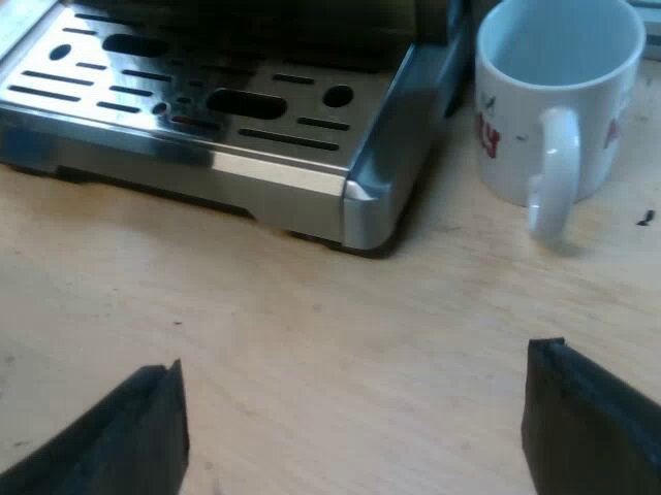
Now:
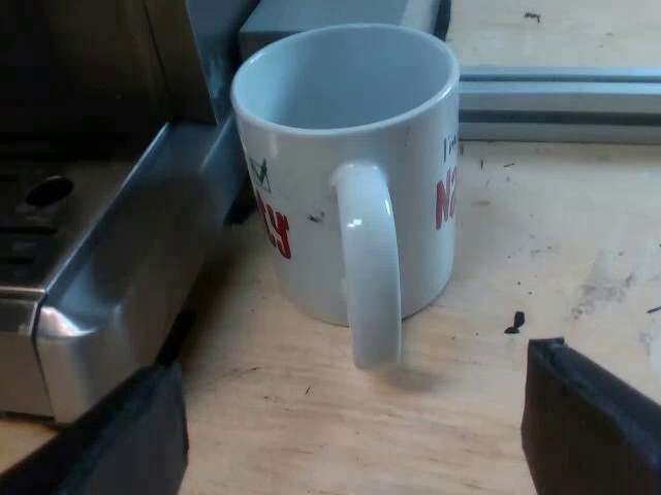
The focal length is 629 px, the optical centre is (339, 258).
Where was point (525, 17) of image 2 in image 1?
out of view
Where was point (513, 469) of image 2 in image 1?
[624, 312]
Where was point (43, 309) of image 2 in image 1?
[348, 182]
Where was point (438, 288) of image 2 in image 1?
[596, 186]
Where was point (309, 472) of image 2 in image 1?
[491, 295]
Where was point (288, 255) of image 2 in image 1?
[493, 156]
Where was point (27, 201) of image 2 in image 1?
[324, 102]
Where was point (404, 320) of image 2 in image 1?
[565, 207]
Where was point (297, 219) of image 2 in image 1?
[508, 136]
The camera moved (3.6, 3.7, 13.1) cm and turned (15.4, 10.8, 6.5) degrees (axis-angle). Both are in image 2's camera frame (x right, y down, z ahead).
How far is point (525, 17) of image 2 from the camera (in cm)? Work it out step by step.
Same point in image 1: out of view, so can't triangulate
Estimated depth ~ 45.2 cm
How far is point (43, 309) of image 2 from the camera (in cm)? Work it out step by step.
Same point in image 1: (348, 182)
Lens distortion: small
Without the rotation = (348, 182) rotated by (-15.4, -10.8, -6.5) degrees = (229, 359)
Shift in x = 229 - 43 = 186 px
Pixels from centre = 229 - 339 = -110 px
Depth = (focal length * move right - pixels from centre * move ahead) / shift = (629 * 3.6 - (-110) * 13.1) / 186 = (2264.4 - (-1441)) / 186 = 3705.4 / 186 = 19.9 cm
